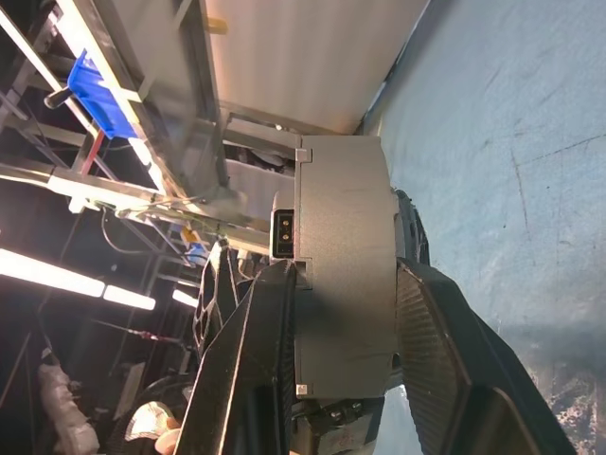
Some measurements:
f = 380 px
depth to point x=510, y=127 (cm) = 29.6
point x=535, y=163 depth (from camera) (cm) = 25.3
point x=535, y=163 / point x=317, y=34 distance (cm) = 65.1
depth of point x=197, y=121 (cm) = 87.2
